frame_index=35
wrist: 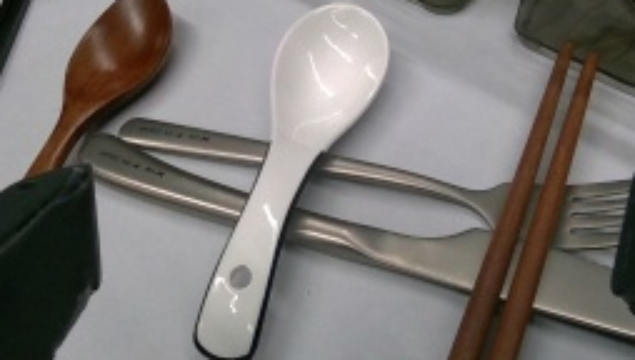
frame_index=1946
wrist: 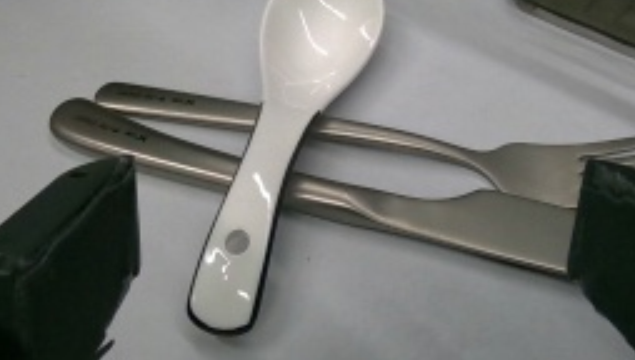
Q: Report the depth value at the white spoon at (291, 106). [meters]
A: 0.160
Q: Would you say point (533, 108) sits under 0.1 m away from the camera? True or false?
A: False.
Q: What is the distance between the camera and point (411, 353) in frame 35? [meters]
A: 0.142
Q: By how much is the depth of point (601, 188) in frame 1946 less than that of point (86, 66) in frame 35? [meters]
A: 0.126
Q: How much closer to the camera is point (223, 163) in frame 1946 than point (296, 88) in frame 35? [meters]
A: 0.032
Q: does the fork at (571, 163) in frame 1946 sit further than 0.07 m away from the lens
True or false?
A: True.
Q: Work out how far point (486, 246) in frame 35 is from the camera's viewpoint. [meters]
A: 0.156
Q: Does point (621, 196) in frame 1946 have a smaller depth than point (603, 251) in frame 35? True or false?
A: True.
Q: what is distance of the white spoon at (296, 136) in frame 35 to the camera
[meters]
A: 0.176
